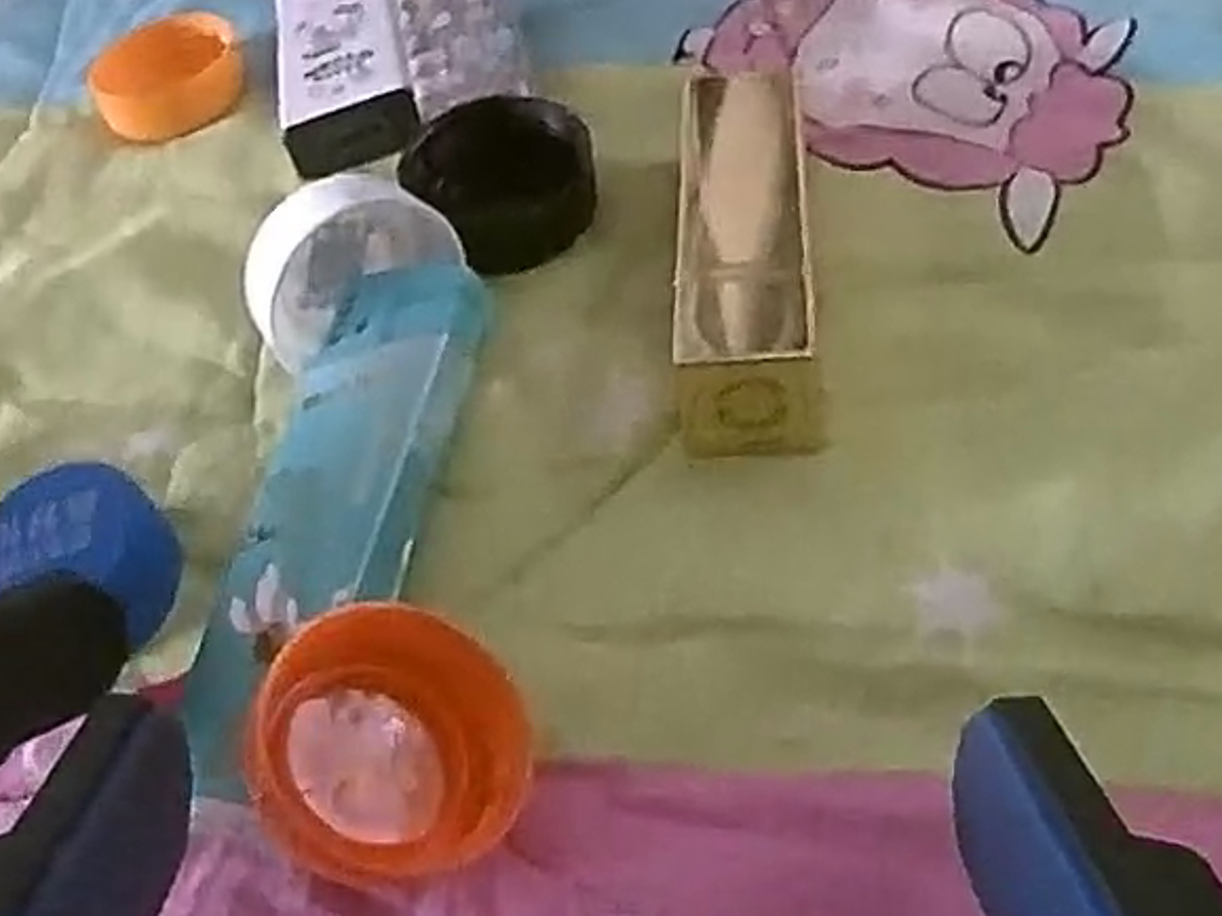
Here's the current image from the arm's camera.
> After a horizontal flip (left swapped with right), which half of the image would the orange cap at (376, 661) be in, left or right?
right
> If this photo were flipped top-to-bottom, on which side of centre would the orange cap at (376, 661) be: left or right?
left
